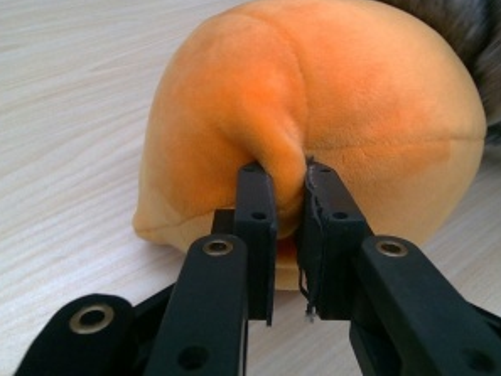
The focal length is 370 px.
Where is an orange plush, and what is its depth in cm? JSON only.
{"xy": [314, 76], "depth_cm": 10.2}
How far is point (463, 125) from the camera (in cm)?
11.1
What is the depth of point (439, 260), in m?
0.185
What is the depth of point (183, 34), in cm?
29.9
